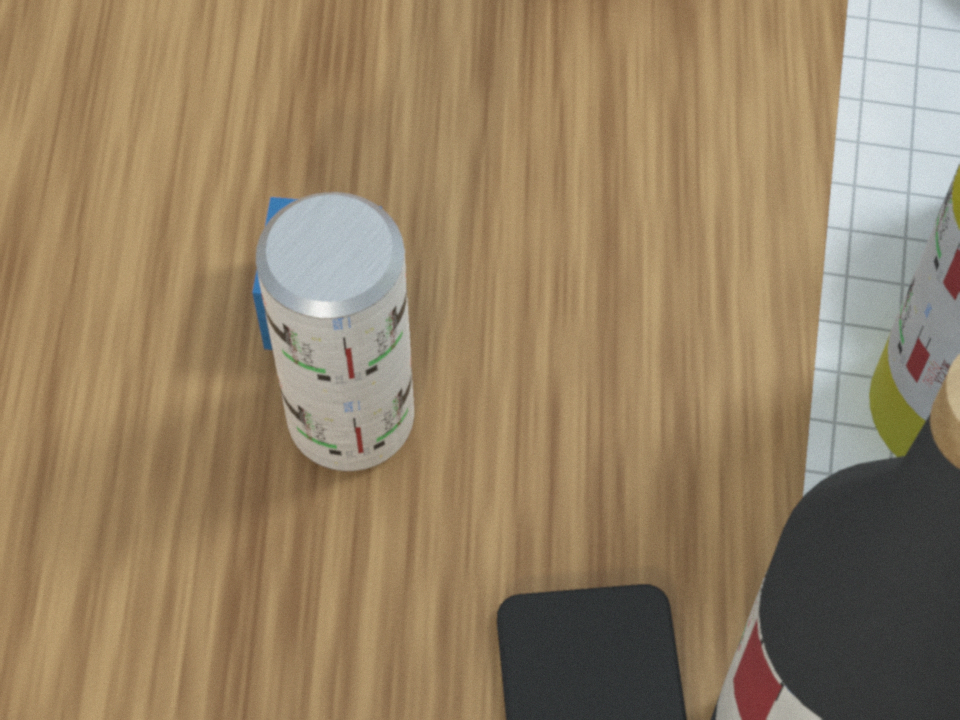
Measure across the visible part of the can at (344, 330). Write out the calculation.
True size ≈ 5.1 cm
Edge pixels: (272, 342), (408, 320)
Apparent size = √((408 − 272)² + (342 − 320)²) = 138 px
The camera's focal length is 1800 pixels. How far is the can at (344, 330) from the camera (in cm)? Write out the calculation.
Distance from the camera = focal length × true size / apparent size = 1800 × 5.1 / 138 = 66.5 cm
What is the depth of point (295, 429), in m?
0.730
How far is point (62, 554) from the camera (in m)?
0.727
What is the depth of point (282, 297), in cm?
63.3
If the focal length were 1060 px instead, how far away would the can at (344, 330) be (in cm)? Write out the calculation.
Distance from the camera = focal length × true size / apparent size = 1060 × 5.1 / 138 = 39.2 cm
